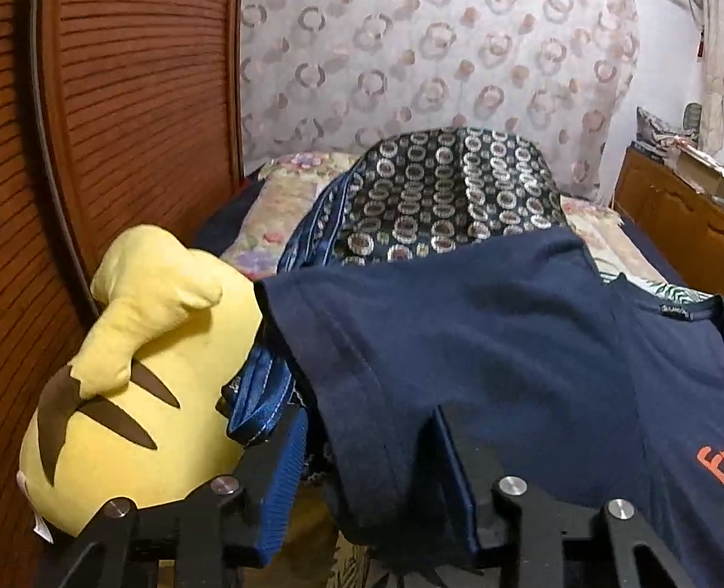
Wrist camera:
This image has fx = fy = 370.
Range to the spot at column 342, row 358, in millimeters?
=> I'd estimate 123 mm.
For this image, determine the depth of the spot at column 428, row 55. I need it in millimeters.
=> I'd say 1600 mm.
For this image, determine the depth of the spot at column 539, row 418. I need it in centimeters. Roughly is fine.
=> 12 cm, roughly.
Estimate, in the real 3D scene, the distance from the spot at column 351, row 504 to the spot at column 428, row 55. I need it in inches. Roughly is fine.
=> That's roughly 79 in.
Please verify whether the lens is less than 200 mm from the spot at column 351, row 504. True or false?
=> True
